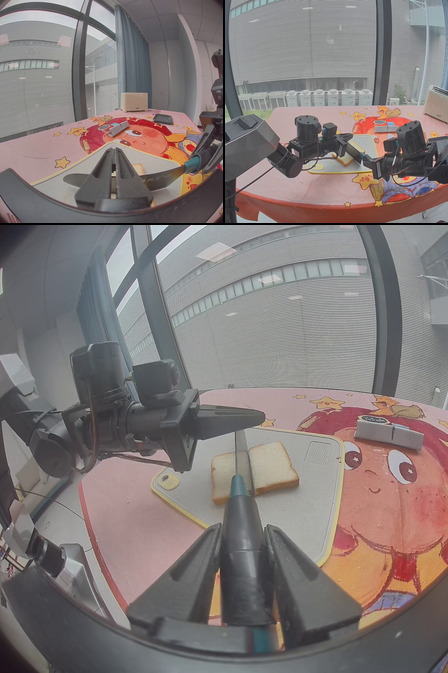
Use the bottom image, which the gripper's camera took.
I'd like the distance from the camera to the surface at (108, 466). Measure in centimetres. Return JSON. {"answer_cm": 34.5}
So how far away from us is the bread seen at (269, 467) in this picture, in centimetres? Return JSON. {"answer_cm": 17.4}
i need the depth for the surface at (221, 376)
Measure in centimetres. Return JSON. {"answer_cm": 110.2}
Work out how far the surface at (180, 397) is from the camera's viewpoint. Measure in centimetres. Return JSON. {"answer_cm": 14.2}
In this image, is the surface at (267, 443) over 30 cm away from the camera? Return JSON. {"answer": false}
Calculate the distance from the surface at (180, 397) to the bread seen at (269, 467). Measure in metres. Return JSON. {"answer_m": 0.125}
